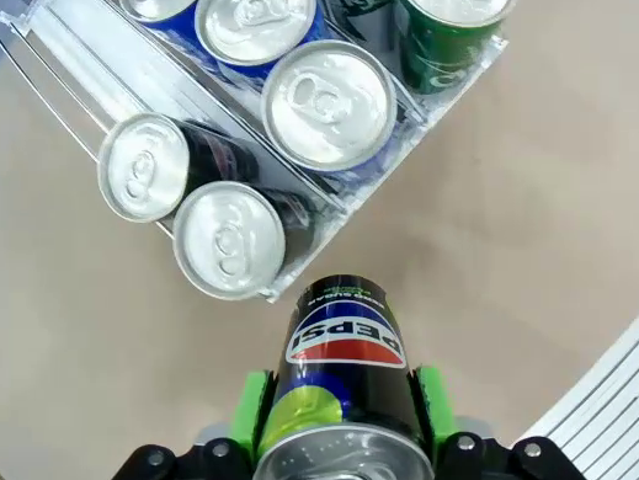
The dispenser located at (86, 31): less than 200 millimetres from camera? no
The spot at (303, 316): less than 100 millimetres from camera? no
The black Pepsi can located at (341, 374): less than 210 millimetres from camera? yes
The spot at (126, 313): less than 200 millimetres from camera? no
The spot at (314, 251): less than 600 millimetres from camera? yes
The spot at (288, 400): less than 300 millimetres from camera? yes
